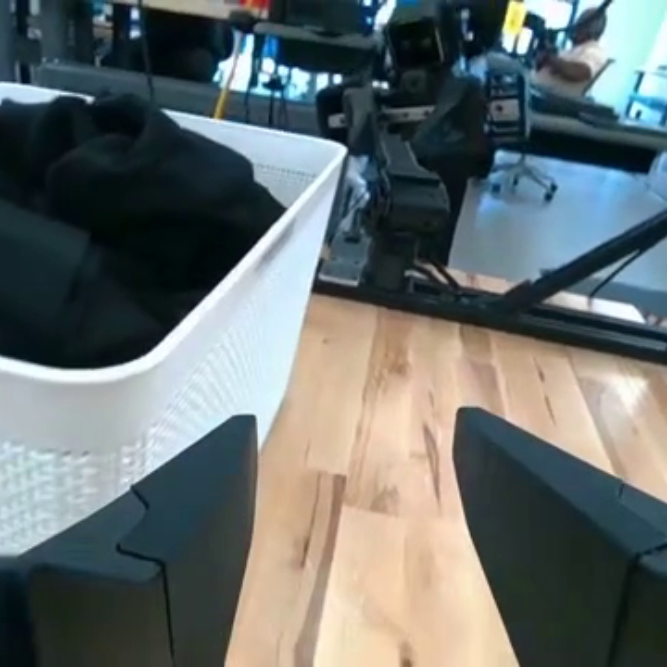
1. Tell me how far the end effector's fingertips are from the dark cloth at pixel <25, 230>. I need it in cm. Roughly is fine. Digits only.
20
